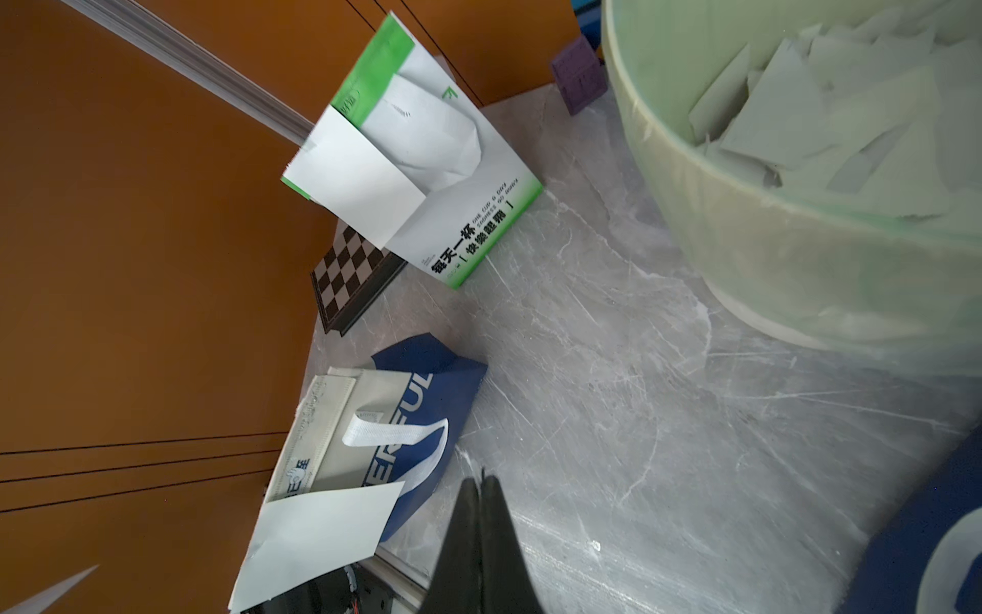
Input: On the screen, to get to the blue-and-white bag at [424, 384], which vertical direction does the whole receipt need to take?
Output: down
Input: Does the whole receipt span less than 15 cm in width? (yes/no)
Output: Yes
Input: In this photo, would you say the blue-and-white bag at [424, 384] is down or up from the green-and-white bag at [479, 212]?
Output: down
